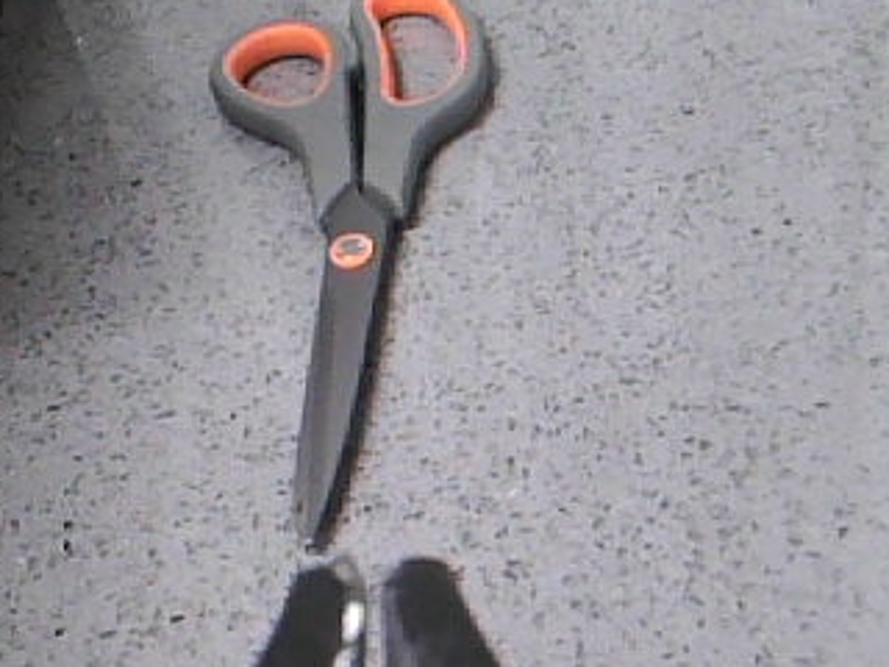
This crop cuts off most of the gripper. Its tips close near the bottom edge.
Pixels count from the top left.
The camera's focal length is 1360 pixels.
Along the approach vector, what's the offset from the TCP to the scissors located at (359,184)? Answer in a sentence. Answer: Counting only the direction the gripper points, the scissors located at (359,184) is ahead of the jaw tips by 23.4cm.
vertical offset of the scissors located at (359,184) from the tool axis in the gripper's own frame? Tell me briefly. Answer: Move 2.5cm down.
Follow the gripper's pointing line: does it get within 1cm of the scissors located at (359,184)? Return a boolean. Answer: False
